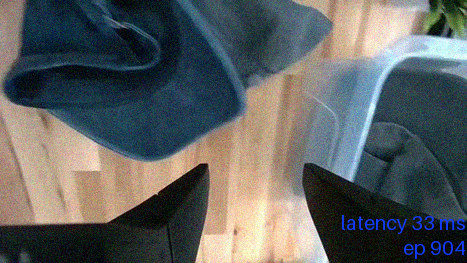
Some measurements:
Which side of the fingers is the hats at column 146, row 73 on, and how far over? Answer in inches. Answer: Left: 4 in
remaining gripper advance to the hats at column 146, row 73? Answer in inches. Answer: Approximately 5 in
